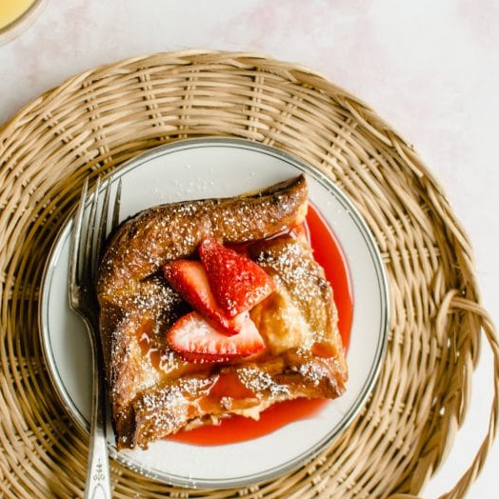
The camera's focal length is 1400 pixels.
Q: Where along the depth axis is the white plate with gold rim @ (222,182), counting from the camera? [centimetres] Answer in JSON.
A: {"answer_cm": 62.4}
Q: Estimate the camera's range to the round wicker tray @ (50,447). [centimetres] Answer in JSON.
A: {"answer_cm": 62.6}
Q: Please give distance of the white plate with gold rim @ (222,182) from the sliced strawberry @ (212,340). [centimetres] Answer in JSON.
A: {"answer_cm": 7.3}
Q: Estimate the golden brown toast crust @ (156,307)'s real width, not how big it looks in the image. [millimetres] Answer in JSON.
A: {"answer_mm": 106}
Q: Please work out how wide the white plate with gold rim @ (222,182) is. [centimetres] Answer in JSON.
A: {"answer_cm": 15.4}
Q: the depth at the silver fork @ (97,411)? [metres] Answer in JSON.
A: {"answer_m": 0.598}
